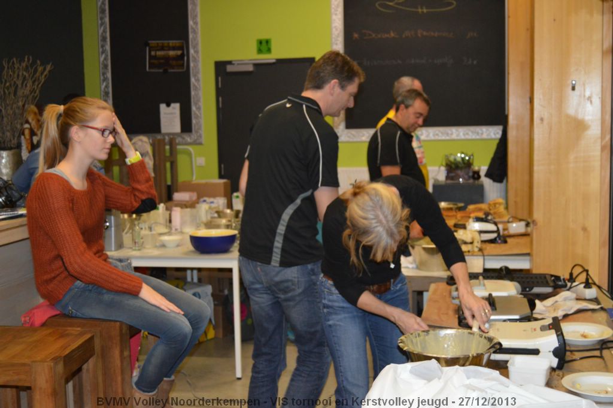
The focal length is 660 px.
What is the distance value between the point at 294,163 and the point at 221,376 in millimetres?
1924

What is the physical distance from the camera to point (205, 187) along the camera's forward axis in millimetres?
6199

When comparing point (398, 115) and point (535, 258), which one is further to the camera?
point (398, 115)

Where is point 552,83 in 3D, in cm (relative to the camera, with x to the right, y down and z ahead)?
(122, -60, 329)

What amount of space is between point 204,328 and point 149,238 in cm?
134

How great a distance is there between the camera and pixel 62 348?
6.86 ft

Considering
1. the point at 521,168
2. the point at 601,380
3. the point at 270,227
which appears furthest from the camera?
the point at 521,168

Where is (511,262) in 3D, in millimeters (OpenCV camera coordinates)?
(1076, 308, 3477)

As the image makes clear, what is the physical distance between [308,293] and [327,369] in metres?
0.32

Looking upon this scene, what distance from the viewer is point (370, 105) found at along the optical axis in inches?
265

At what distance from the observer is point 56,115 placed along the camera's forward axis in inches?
103

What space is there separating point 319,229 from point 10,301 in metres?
2.17

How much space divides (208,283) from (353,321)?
2971 millimetres

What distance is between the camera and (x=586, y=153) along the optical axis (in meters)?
3.28

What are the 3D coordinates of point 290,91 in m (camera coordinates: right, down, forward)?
(-0.17, -1.16, 6.80)

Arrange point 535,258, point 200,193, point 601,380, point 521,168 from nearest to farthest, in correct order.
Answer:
1. point 601,380
2. point 535,258
3. point 521,168
4. point 200,193

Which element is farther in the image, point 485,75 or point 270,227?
point 485,75

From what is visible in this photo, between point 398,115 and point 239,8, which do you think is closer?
point 398,115

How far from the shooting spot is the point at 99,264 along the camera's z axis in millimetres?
2447

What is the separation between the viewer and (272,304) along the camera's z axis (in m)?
2.65

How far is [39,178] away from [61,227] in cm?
21

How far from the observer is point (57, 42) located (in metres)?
6.71

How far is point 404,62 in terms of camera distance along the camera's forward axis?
6605 mm
